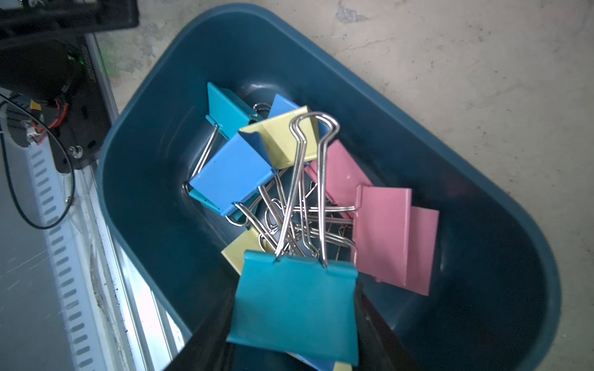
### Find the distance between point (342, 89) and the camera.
Roughly 11.8 cm.

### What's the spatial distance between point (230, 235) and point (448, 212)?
I'd say 16.8 cm.

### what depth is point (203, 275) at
It's 15.6 cm away.

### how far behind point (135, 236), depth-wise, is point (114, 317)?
It's 6.7 cm deeper.

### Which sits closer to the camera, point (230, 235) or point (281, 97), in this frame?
The closer one is point (281, 97).

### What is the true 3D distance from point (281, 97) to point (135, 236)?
About 13.8 cm apart.

